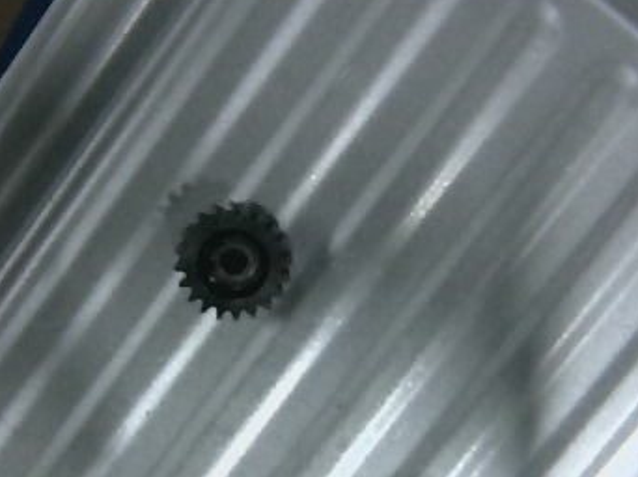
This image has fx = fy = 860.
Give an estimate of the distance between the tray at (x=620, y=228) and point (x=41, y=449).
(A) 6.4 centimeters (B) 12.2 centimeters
B
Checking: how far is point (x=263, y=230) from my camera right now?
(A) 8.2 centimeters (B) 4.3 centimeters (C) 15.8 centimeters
C
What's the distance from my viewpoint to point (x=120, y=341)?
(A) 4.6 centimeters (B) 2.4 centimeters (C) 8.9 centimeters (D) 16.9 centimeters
D
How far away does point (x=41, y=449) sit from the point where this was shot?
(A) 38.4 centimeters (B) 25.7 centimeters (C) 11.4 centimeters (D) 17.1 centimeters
D
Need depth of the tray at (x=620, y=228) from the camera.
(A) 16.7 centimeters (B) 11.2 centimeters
A
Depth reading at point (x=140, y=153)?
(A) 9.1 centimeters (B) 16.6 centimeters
B
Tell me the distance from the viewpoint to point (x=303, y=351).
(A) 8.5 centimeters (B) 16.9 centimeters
B
